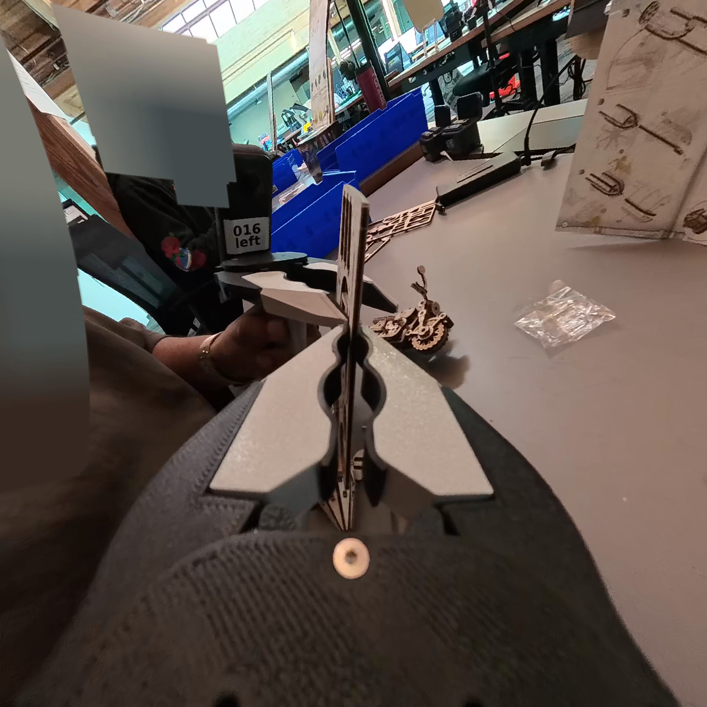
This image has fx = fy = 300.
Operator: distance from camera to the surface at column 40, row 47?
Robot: around 385.5 cm
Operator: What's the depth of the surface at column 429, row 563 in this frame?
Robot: around 4.9 cm
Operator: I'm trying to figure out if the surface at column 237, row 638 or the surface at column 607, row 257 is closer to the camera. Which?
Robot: the surface at column 237, row 638
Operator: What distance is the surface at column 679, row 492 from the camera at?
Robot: around 15.4 cm
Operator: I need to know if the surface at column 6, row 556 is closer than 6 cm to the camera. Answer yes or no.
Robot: no
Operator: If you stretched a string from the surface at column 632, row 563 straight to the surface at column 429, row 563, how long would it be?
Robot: around 17.1 cm
